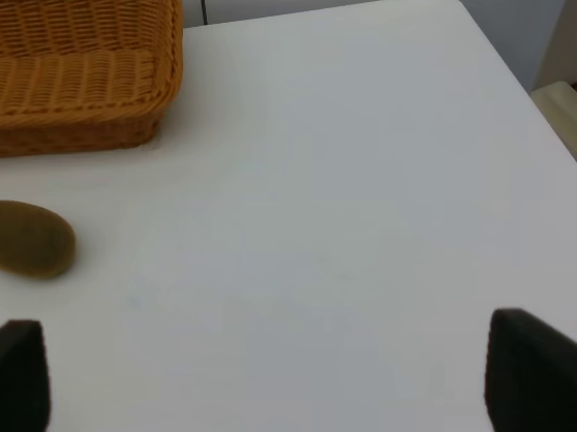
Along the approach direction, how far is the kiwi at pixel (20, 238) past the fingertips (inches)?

approximately 11.3 inches

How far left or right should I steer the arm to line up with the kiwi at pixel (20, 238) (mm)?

left: 157 millimeters

